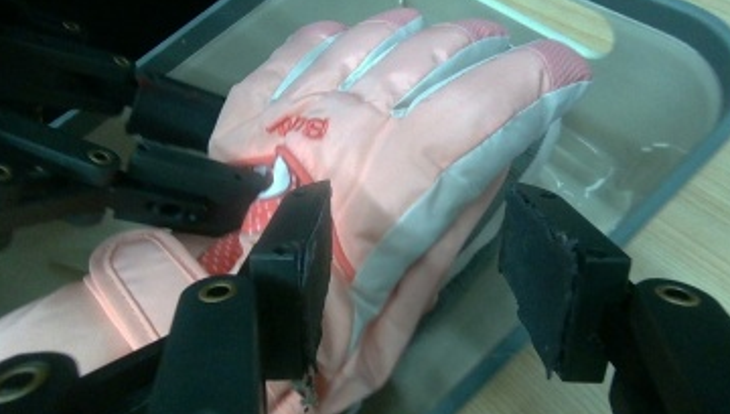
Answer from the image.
What's the depth of point (x=578, y=337) in this frame, in mm? Roughly is fine. Use a full sentence.
From the lens, point (x=578, y=337) is about 74 mm away.

Compute the norm of the vector from point (x=428, y=346) to the glove at pixel (x=402, y=128). Measure in mm. Roughly is fine. Use a full sentence.
The Euclidean distance from point (x=428, y=346) to the glove at pixel (x=402, y=128) measures 121 mm.

Depth estimate for the glove at pixel (x=402, y=128), please. Measure in mm. Roughly is fine. Use a full sentence.
The camera is separated from the glove at pixel (x=402, y=128) by 107 mm.

What's the camera depth reading for the tray wall at pixel (x=716, y=47), in mm? Roughly is fine. Use a full sentence.
Measured from the camera, the tray wall at pixel (x=716, y=47) is 137 mm away.

Relative to the camera, is point (x=483, y=17) nearer than point (x=461, y=100)? (yes/no)
no

Can you estimate how far point (x=215, y=254) is from the tray wall at pixel (x=716, y=47), in mm? Roughly is fine. Use a full sentence.
The distance separating the tray wall at pixel (x=716, y=47) and point (x=215, y=254) is roughly 169 mm.

